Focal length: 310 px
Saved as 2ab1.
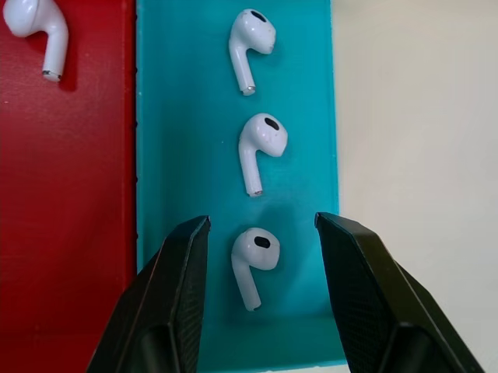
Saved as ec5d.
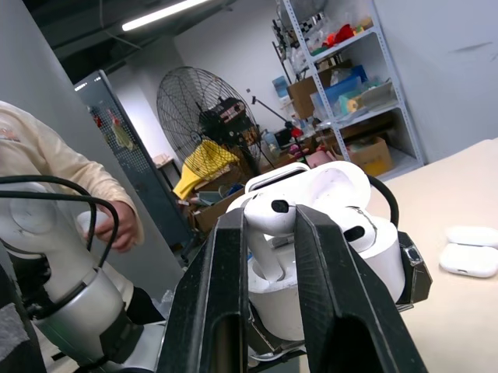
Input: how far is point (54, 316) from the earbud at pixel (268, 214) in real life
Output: About 24.6 cm.
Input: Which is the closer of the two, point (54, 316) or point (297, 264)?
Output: Point (297, 264).
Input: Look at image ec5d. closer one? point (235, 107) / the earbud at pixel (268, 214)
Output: The earbud at pixel (268, 214).
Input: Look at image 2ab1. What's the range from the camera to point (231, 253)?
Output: About 12.5 cm.
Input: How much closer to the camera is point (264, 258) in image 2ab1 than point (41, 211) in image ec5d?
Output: 13.2 cm.
